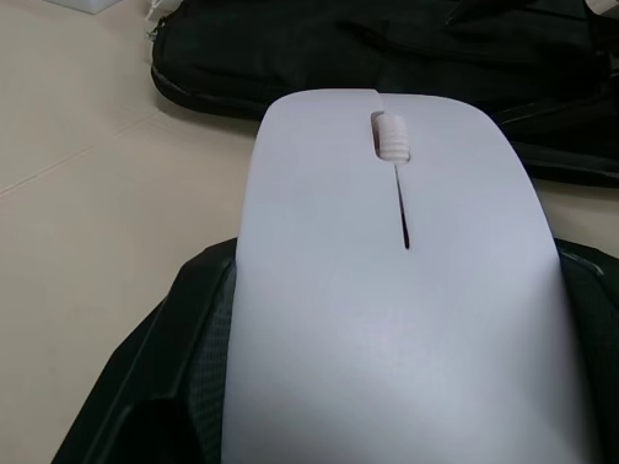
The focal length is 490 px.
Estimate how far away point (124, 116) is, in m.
0.292
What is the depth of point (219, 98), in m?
0.268
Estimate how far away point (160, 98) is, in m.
0.305
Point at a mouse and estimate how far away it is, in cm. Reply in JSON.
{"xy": [405, 360], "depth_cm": 6.6}
